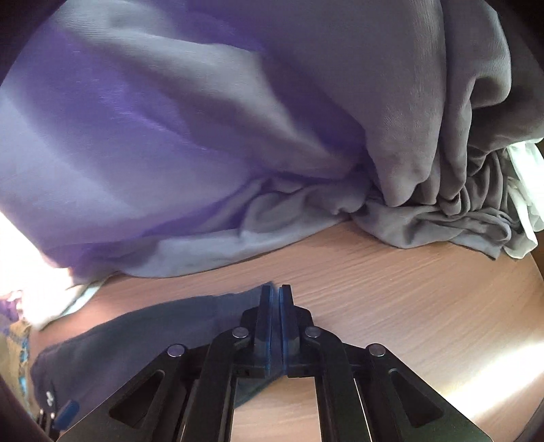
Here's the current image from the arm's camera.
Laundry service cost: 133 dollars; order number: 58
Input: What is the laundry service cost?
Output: 133 dollars
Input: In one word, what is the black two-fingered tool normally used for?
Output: Gripping
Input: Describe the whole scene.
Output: A black gripper reaches over a brown wood-grain surface with fabric lying on it. A large grey and purplish cloth is bunched across the top, and a dark bluish cloth lies at the lower left. Some white material shows at the right edge, and bright light reflects off the surface.
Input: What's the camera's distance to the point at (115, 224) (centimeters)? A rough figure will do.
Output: 17 cm.
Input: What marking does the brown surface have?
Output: It has a fine wood grain pattern.
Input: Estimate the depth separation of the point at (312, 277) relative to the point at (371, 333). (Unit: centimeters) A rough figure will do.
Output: 5 cm.
